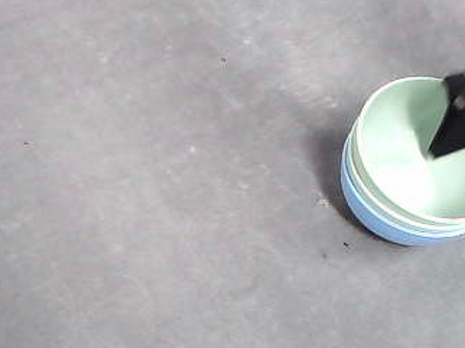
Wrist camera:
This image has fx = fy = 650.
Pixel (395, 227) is 2 in above the table.
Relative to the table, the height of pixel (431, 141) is 2 in.
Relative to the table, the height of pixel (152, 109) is 0 in.
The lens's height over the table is 19 in.
